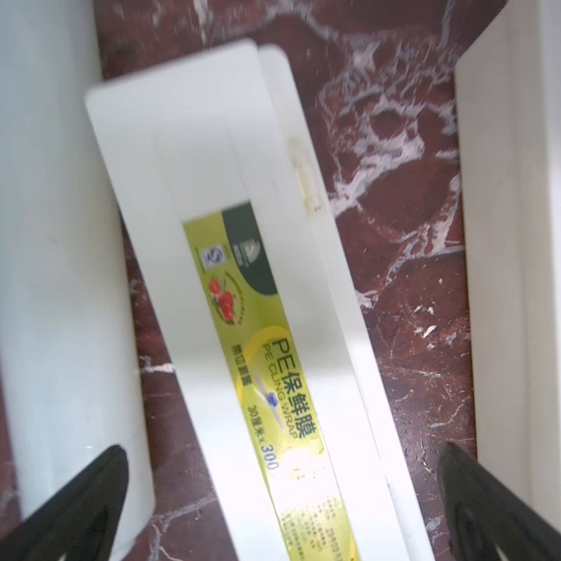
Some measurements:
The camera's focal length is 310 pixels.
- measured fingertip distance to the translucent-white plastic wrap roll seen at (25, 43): 8.6 inches
